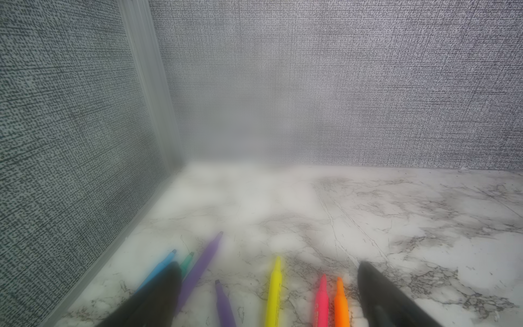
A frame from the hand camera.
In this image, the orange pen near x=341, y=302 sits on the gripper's right.
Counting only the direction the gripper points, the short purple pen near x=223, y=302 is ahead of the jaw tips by 63mm.
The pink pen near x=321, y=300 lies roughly 168mm from the fingertips.
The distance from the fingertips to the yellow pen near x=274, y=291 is 157mm.
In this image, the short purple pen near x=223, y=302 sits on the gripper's left.
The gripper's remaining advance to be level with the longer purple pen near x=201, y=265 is 103mm.
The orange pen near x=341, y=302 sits 214mm from the camera.
